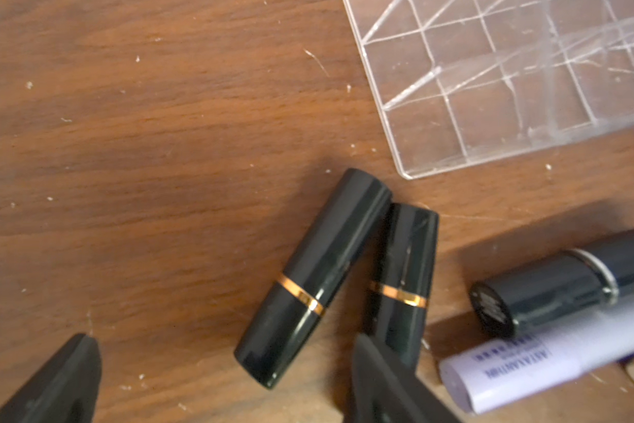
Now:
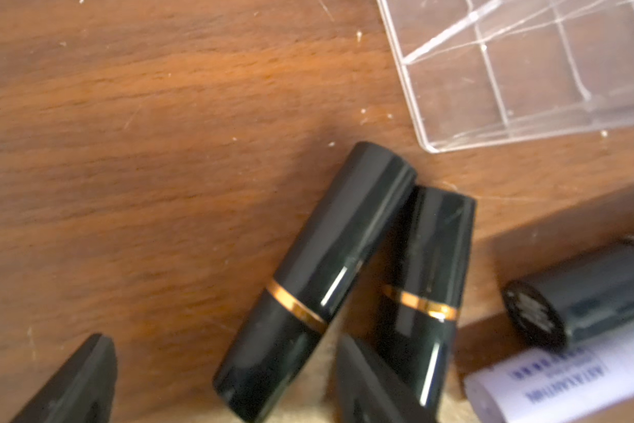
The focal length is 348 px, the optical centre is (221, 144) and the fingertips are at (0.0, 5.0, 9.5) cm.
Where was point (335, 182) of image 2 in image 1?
[329, 200]
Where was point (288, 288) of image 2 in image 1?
[293, 282]
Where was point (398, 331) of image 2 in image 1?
[381, 317]
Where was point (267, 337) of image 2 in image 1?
[275, 325]
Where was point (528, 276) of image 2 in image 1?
[488, 279]
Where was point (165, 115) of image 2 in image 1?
[198, 146]
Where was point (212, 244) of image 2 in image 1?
[234, 248]
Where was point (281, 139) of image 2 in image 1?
[288, 166]
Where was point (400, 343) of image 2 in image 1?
[383, 327]
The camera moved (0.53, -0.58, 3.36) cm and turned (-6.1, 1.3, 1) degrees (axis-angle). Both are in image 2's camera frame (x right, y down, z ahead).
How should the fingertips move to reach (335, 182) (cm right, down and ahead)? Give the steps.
Match in image 1: (329, 200)
Lens distortion: small, but non-square pixels can throw off triangulation
Depth by eye ~ 10.6 cm
Right of the camera = (x - centre x) * depth / focal length = (335 - 221) * 10.6 / 348 = 3.5 cm
Down from the camera = (y - centre y) * depth / focal length = (182 - 144) * 10.6 / 348 = 1.2 cm
From the fingertips = (right, down, depth) - fingertips = (3.5, 1.2, 10.6) - (0.0, 5.0, 9.5) = (3.5, -3.8, 1.1) cm
Between the fingers? no
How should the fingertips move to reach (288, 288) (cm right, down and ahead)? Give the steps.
Match in image 1: (293, 282)
Lens distortion: small
Without the rotation = (293, 282) rotated by (6.1, -1.3, -1) degrees = (284, 239)
Parallax in y = 239 - 288 = -49 px
Pixels from centre = 239 - 144 = 95 px
Depth = (focal length * move down - pixels from centre * move ahead) / parallax = (348 * (-0.58) - 95 * 3.36) / (-49) = (-201.84 - 319.2) / (-49) = -521.04 / (-49) = 10.6 cm
Right of the camera ~ 2.0 cm
Down from the camera ~ 4.1 cm
From the fingertips = (right, down, depth) - fingertips = (2.0, 4.1, 10.6) - (0.0, 5.0, 9.5) = (2.0, -0.9, 1.1) cm
Between the fingers? maybe
